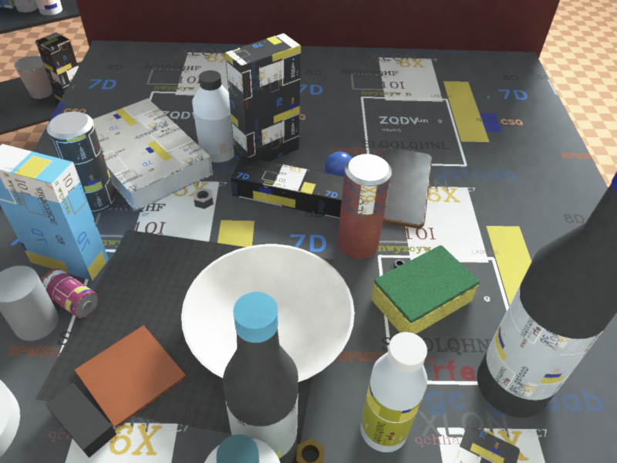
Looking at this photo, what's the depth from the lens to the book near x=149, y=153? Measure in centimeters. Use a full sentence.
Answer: The camera sees the book near x=149, y=153 at a depth of 78.4 centimetres.
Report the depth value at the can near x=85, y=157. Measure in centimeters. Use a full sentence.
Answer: From the viewpoint of this photo, the can near x=85, y=157 is 67.8 centimetres away.
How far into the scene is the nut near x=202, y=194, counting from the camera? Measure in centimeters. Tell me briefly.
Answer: The depth at the nut near x=202, y=194 is 77.1 centimetres.
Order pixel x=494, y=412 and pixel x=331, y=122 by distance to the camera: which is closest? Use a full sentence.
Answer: Looking at pixel x=494, y=412 and pixel x=331, y=122, the camera sits closer to pixel x=494, y=412.
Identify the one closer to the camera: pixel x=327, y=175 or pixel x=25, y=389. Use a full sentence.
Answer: In the depth comparison of pixel x=327, y=175 and pixel x=25, y=389, the closer one is pixel x=25, y=389.
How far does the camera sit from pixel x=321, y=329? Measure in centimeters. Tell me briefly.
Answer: The image puts pixel x=321, y=329 at a depth of 62.1 centimetres.
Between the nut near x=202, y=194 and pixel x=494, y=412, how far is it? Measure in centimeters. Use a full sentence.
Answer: In the real scene, pixel x=494, y=412 and the nut near x=202, y=194 are separated by 46.1 centimetres, point to point.
